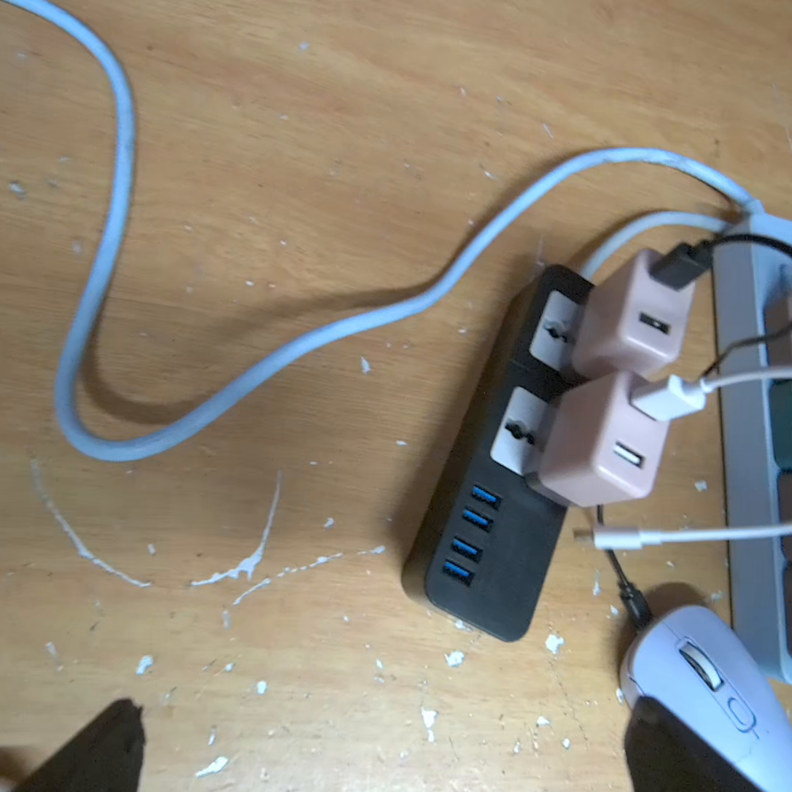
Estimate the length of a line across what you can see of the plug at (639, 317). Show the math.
Physical size ≈ 3.8 cm
Endpoints: (585, 306), (685, 327)
Size in the image = √((685 - 585)² + (327 - 306)²) = 102 px
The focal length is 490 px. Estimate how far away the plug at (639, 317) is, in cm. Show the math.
Depth = focal length · physical size / size in the image = 490 · 3.8 / 102 = 18.3 cm
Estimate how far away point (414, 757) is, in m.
0.21
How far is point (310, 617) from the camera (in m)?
0.21
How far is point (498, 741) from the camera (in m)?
0.22
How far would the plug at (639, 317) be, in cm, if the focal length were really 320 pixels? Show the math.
Depth = focal length · physical size / size in the image = 320 · 3.8 / 102 = 11.9 cm
